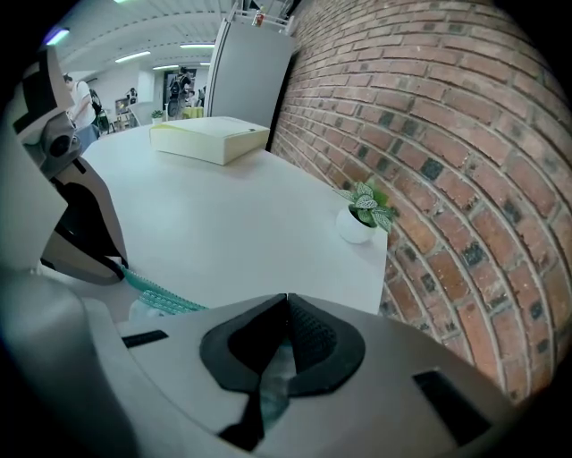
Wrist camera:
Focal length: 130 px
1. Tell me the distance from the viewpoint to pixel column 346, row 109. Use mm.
About 371 mm from the camera.
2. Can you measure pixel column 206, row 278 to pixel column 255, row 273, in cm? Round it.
About 5 cm apart.
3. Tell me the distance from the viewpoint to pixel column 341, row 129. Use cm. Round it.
It's about 41 cm away.
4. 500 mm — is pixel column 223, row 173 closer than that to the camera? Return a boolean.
true
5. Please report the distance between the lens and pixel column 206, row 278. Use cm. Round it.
It's roughly 11 cm from the lens.
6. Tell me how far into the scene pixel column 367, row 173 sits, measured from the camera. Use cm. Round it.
About 34 cm from the camera.
